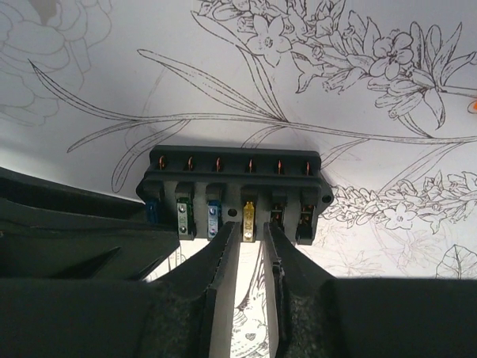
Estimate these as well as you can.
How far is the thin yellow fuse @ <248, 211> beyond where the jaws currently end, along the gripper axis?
It's 0.9 centimetres.
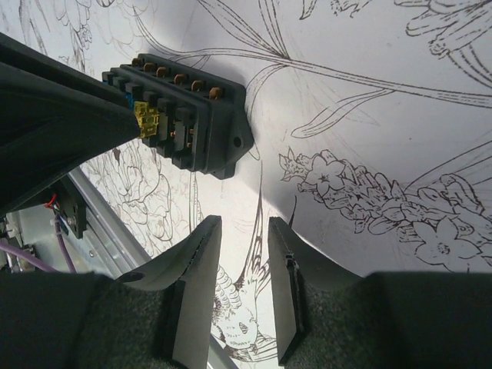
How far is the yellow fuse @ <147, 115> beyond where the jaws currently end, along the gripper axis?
It's 4.9 centimetres.
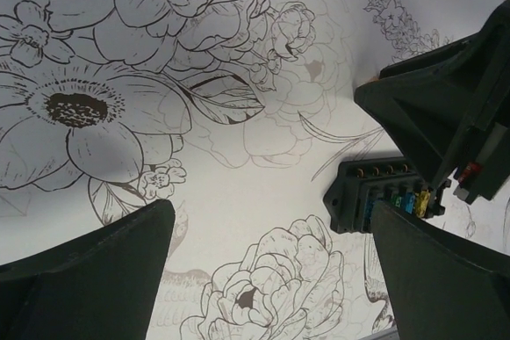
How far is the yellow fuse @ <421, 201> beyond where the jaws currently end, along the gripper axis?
It's 5.6 centimetres.
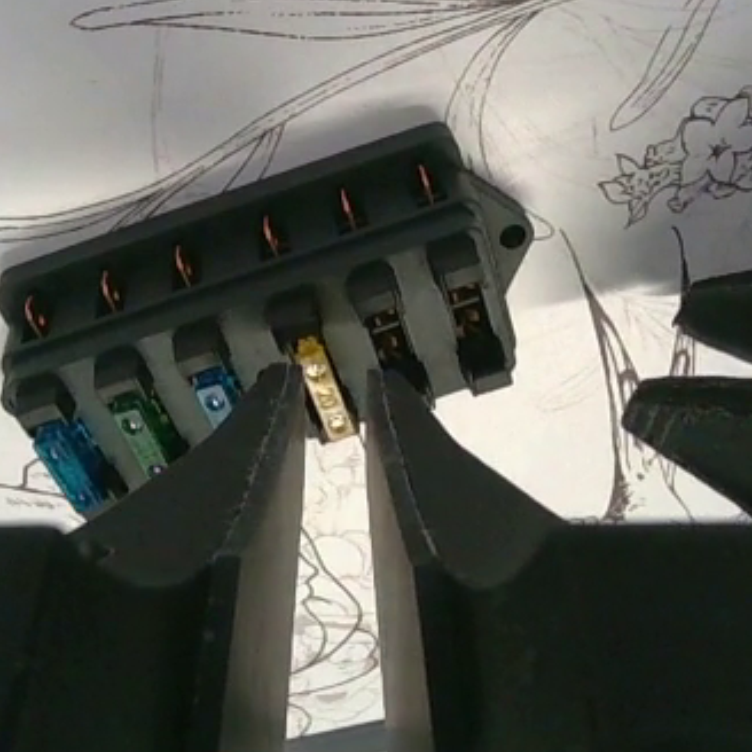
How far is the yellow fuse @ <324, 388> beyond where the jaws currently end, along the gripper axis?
It's 1.0 centimetres.
